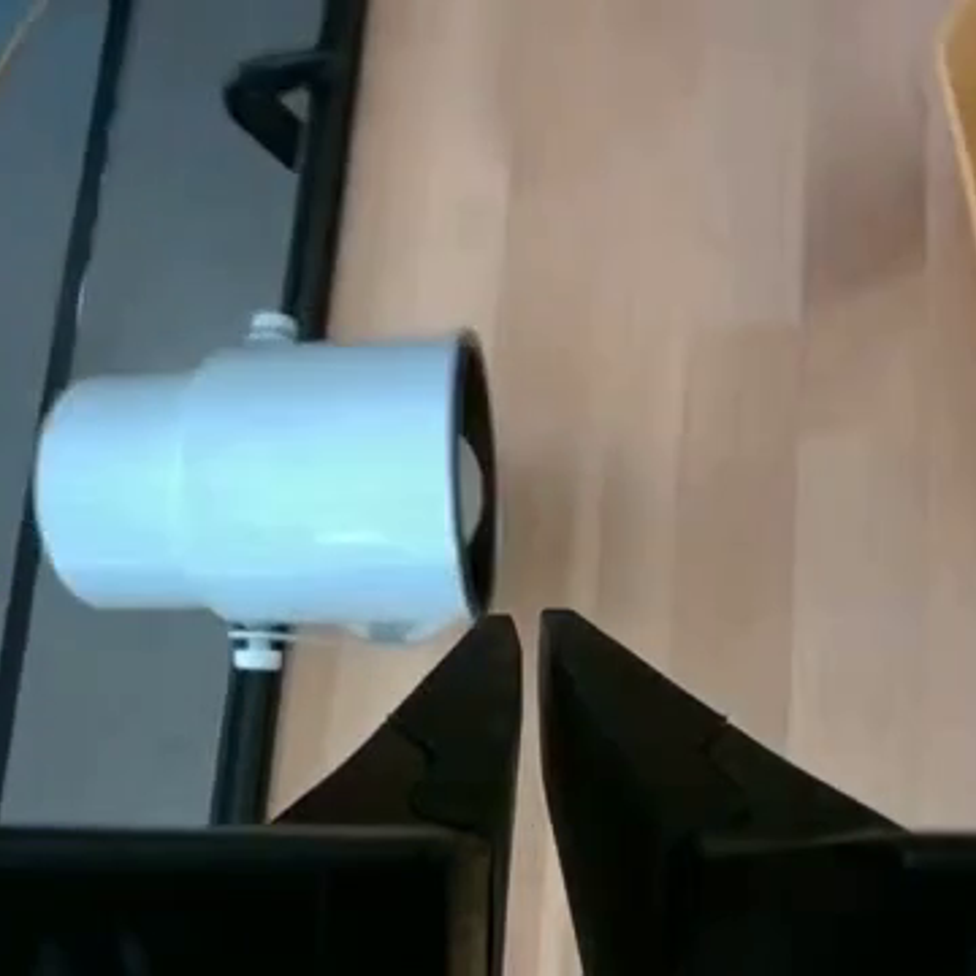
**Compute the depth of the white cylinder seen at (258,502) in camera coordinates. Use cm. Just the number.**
28.3

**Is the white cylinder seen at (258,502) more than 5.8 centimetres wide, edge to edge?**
yep

